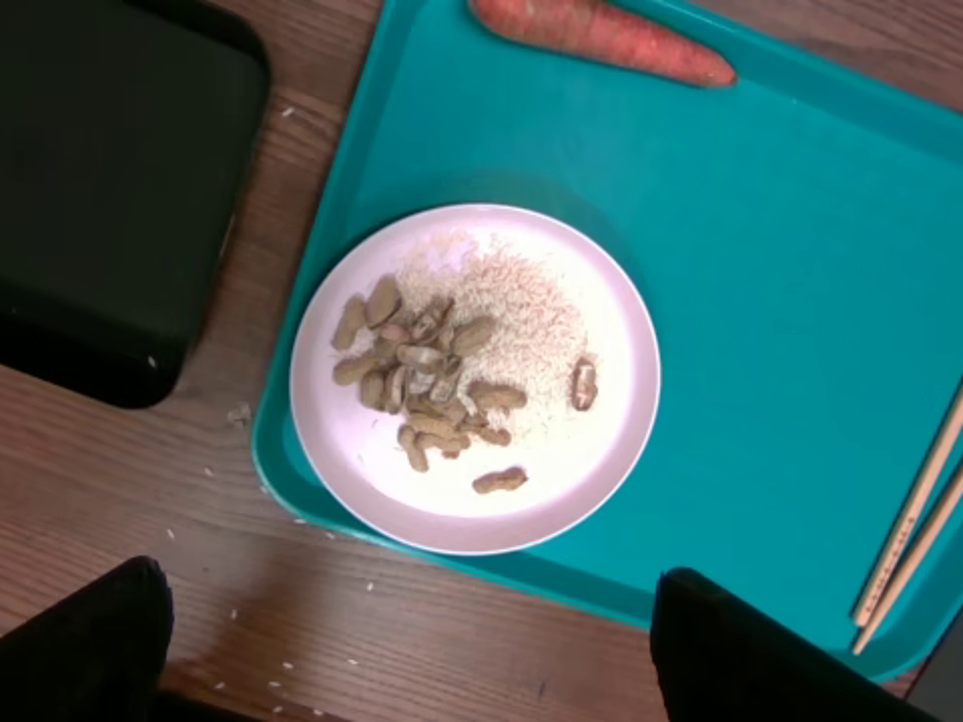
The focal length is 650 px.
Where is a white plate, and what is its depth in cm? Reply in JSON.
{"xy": [422, 508], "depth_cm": 36.4}
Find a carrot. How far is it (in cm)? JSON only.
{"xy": [586, 29], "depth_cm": 28.0}
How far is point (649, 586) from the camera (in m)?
0.384
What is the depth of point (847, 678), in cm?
6.2
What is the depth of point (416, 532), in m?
0.358
